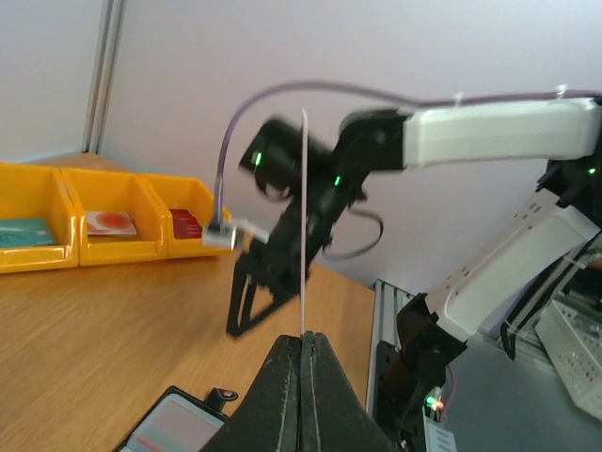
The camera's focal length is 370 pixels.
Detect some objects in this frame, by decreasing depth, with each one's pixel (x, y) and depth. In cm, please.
1. white plastic crate: [572, 341]; 74.1 cm
2. yellow plastic bin: [170, 192]; 69.4 cm
3. yellow plastic bin: [88, 190]; 59.9 cm
4. yellow plastic bin: [25, 191]; 53.7 cm

